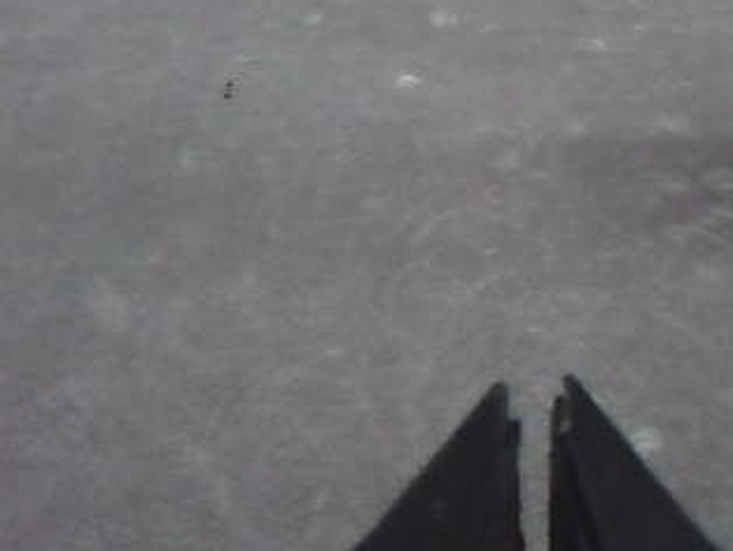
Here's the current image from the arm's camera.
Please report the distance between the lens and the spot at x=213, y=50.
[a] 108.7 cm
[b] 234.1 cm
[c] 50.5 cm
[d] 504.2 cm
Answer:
[c] 50.5 cm
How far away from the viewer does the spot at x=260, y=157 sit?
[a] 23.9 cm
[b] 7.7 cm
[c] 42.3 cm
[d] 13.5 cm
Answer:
[c] 42.3 cm
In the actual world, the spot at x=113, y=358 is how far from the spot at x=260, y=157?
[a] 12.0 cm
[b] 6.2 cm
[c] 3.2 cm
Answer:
[a] 12.0 cm
